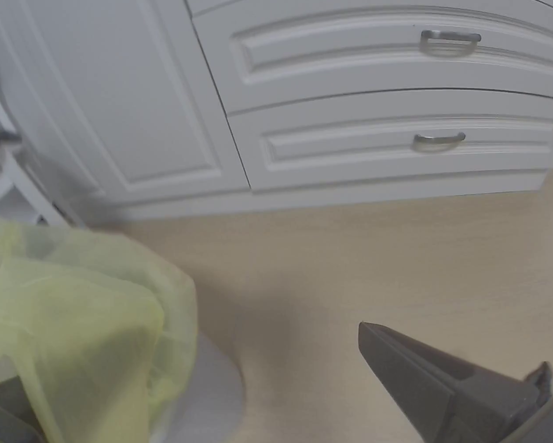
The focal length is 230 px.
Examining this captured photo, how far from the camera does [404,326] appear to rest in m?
0.32

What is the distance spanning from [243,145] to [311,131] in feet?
0.44

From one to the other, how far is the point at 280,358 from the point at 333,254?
0.22 metres

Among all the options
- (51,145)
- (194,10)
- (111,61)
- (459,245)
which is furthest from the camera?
(51,145)

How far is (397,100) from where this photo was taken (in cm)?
33.7

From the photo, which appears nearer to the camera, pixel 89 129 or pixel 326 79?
pixel 326 79

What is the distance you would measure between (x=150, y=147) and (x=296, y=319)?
46.8 centimetres

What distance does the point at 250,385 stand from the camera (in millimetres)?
306

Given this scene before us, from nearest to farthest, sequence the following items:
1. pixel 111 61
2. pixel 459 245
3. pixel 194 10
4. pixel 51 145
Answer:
pixel 194 10 < pixel 111 61 < pixel 459 245 < pixel 51 145

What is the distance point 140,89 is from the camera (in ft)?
1.15

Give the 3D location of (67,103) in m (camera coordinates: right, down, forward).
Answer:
(-0.483, -0.278, 0.357)

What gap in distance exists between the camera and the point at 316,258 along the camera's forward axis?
0.45 metres

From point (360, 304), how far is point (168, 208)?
21.33 inches

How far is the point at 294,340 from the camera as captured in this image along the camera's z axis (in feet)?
1.14

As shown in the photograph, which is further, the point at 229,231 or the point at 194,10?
the point at 229,231

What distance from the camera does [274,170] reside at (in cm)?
47.2

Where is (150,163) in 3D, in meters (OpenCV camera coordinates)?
(-0.301, -0.140, 0.485)

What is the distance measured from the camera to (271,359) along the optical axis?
0.33 m

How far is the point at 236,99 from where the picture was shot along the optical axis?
1.192ft

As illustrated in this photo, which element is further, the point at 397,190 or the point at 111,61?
the point at 397,190

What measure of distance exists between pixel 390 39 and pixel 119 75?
0.48 m

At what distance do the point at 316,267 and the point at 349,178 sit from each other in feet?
0.65

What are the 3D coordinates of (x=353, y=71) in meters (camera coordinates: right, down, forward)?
(0.127, -0.233, 0.312)
